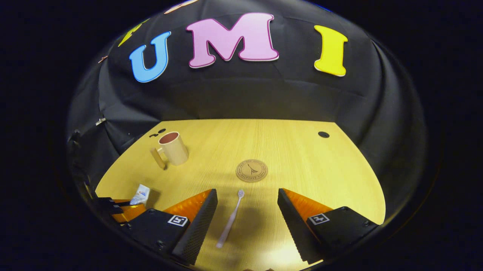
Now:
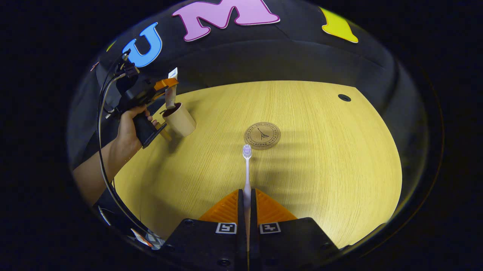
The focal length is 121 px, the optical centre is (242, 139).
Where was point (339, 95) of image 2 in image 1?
[318, 133]
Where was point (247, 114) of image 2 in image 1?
[237, 150]
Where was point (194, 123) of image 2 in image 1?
[187, 153]
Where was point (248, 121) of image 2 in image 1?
[239, 158]
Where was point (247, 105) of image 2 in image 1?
[237, 142]
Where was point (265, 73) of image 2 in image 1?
[255, 112]
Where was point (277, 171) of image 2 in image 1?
[265, 203]
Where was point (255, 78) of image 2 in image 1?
[245, 116]
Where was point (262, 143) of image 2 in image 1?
[252, 177]
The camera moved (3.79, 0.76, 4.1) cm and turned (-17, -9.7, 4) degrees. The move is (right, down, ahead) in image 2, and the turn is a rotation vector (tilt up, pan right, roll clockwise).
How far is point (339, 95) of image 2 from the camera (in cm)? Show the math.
Match in image 1: (318, 133)
Lens distortion: too large to triangulate
Depth ≈ 33.0 cm
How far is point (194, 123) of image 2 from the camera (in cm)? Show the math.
Match in image 1: (187, 153)
Lens distortion: too large to triangulate
Depth ≈ 37.6 cm
